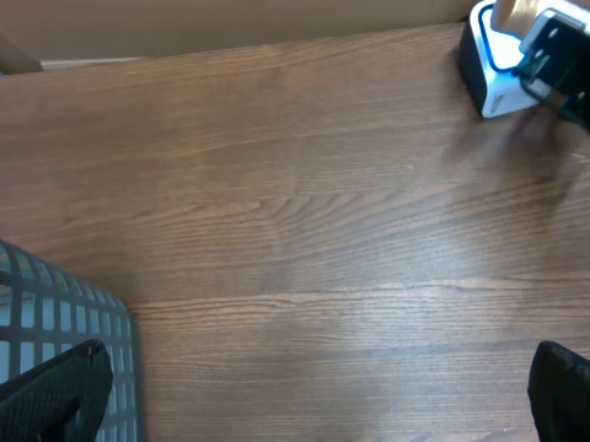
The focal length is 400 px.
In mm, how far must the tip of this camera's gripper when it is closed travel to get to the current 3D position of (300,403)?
392

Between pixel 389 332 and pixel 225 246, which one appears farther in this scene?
pixel 225 246

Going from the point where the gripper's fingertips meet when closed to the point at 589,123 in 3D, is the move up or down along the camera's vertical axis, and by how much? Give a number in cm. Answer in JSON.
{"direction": "up", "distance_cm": 13.0}

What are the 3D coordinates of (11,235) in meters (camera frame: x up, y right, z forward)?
(-0.020, -0.391, 0.567)

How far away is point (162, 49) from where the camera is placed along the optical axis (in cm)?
66.2

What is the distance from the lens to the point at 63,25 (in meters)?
0.633

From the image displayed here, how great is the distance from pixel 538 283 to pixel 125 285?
0.505 meters

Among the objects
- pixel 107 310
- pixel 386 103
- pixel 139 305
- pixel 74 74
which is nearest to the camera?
pixel 107 310

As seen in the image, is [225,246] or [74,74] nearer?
[225,246]

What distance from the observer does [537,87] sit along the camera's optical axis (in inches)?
14.62

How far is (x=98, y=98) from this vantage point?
2.036 feet

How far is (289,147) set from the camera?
54.9cm

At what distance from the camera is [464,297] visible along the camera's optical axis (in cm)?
45.6

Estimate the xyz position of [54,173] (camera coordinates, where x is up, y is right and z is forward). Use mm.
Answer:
(68, -345, 589)

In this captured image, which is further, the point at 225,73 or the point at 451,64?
the point at 225,73

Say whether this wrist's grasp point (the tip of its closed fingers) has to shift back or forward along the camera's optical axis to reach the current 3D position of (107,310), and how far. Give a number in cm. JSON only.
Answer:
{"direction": "forward", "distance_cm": 31.8}

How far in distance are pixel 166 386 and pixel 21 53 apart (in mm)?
616

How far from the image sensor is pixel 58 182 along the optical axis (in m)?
0.583

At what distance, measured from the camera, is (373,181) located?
0.517m

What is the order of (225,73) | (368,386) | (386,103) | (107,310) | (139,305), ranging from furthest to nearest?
(225,73) → (386,103) → (139,305) → (368,386) → (107,310)

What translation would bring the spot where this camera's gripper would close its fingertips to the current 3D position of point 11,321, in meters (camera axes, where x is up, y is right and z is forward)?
(-0.034, -0.196, 0.184)

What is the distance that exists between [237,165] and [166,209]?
11.3cm

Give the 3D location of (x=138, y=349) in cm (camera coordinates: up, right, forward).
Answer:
(-15.4, -18.7, 48.5)

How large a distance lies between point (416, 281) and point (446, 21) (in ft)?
1.278

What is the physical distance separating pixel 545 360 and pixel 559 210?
47.5 centimetres

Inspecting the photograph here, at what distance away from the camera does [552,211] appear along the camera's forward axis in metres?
0.472

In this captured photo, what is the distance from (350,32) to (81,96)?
1.388 ft
